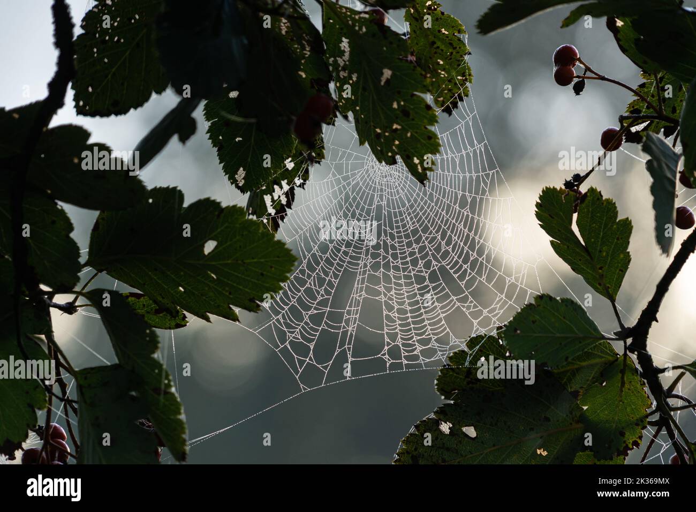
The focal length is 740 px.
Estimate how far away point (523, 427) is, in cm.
27.0
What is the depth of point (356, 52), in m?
0.236
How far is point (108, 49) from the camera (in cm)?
24.3
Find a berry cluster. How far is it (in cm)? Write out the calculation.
Position in the image: (52, 451)
Opposite edges: (22, 463), (67, 436)
Span in the image = sqrt((67 - 22)**2 + (463 - 436)**2) = 52 px
True span ~ 2.2 cm
Depth = focal length * true span / span in the image = 740 * 2.2 / 52 = 31.3 cm
